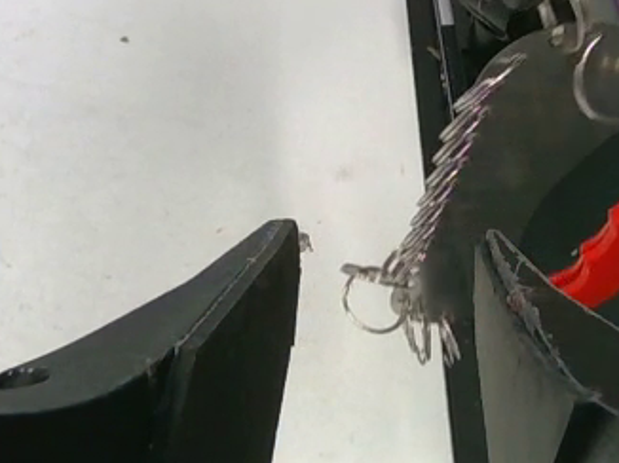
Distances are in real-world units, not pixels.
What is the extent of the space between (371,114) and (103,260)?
22.1 cm

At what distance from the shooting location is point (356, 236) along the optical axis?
0.53 meters

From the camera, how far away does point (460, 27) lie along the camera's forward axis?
58.9 cm

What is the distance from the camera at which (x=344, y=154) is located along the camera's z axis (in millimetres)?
562

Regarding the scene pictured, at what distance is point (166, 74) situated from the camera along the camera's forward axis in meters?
0.61

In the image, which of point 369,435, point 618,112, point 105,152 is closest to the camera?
point 618,112

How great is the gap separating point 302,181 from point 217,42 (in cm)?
15.3

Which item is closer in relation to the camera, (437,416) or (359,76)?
(437,416)

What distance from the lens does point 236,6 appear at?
25.00 inches

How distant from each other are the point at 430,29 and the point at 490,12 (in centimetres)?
14.2

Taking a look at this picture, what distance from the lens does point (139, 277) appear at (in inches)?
20.88

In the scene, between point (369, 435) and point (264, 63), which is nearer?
point (369, 435)

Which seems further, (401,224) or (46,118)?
(46,118)

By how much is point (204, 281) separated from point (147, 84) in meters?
0.52

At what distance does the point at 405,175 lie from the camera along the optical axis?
1.807ft

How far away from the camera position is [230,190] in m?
0.56

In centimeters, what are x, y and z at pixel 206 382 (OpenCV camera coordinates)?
(-1.2, 1.7, 9.1)

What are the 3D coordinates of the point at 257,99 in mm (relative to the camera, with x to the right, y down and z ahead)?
(-40, -104, 590)

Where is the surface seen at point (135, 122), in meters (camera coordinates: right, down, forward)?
(-0.132, -0.085, 0.589)

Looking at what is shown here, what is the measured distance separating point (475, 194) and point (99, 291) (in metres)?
0.39

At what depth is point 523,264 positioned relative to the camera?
117 millimetres

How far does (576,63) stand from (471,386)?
355 millimetres

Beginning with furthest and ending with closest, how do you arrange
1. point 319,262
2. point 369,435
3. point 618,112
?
point 319,262 > point 369,435 > point 618,112
